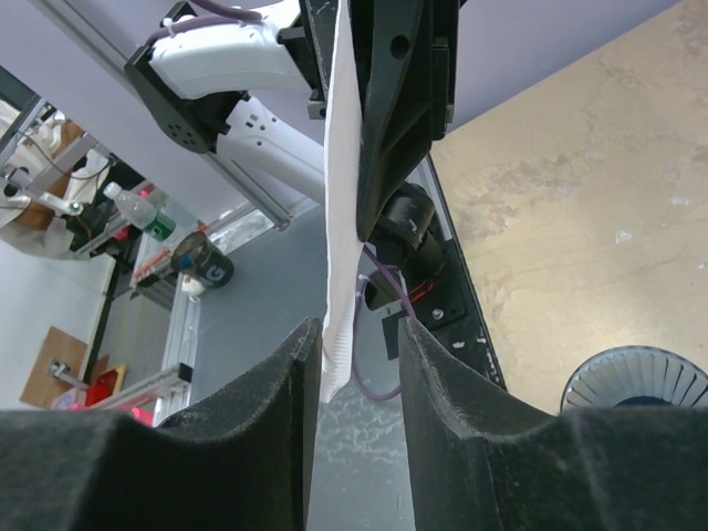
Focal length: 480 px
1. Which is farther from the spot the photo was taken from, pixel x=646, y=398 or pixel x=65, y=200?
Pixel x=65, y=200
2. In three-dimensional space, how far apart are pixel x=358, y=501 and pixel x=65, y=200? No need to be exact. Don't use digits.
One hundred thirty centimetres
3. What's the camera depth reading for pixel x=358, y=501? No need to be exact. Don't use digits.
Fifty-four centimetres
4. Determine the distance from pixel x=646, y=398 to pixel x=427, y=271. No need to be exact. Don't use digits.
Thirty-three centimetres
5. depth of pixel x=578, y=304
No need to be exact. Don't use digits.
Fifty-two centimetres
